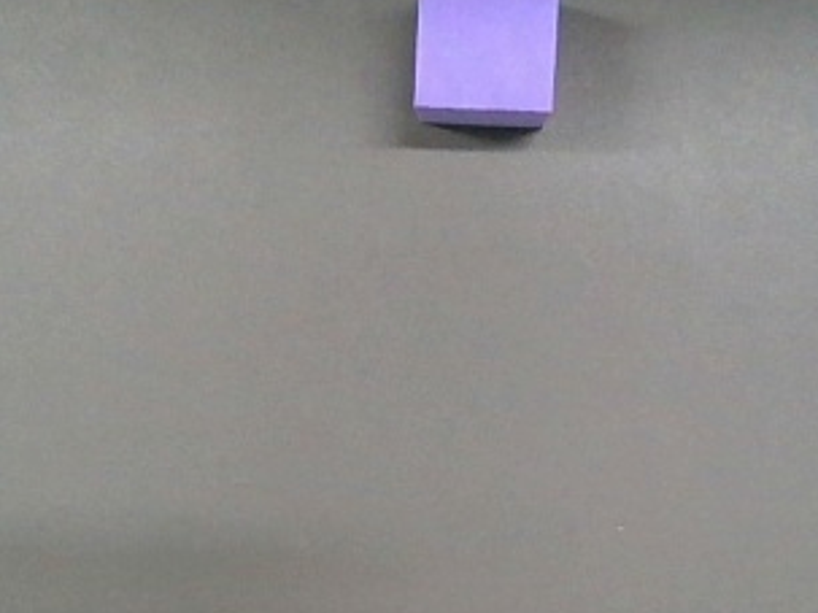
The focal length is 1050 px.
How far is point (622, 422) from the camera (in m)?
0.537
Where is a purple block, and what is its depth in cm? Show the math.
Pixel: (487, 20)
Endpoints: (416, 43), (554, 50)
Size in pixels = √((554 - 416)² + (50 - 43)²) = 138 px
True size ≈ 6.0 cm
Depth = focal length × true size / size in pixels = 1050 × 6.0 / 138 = 45.7 cm
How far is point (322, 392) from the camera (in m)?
0.540
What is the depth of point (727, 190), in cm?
51.5
